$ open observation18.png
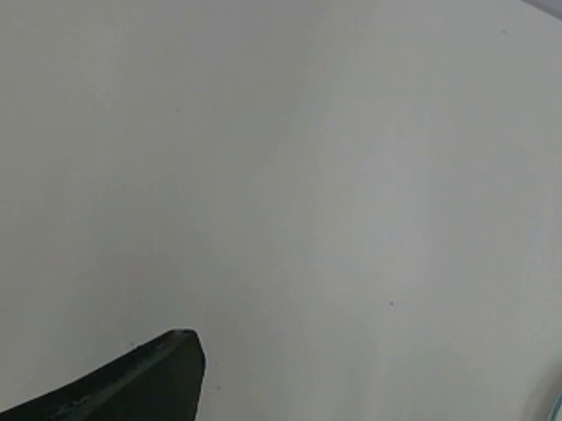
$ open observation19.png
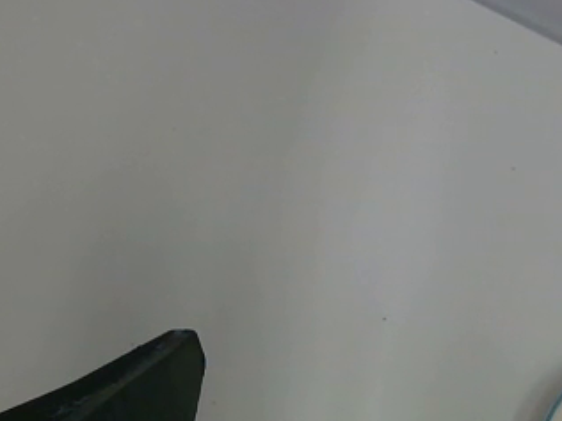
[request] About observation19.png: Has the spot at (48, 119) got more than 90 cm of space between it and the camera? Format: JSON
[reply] {"estimate": false}
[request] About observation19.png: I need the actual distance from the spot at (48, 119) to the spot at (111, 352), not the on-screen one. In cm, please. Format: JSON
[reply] {"estimate_cm": 15.5}
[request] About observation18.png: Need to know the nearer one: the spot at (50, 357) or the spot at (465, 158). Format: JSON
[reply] {"estimate": "spot at (50, 357)"}
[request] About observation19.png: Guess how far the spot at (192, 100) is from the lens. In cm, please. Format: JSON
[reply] {"estimate_cm": 50.0}
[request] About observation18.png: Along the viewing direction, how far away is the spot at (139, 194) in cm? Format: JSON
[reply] {"estimate_cm": 45.1}
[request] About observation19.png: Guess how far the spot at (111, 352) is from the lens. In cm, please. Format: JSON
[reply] {"estimate_cm": 42.1}
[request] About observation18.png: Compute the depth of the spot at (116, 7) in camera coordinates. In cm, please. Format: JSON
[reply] {"estimate_cm": 49.8}
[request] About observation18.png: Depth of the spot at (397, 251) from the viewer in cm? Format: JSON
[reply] {"estimate_cm": 47.8}
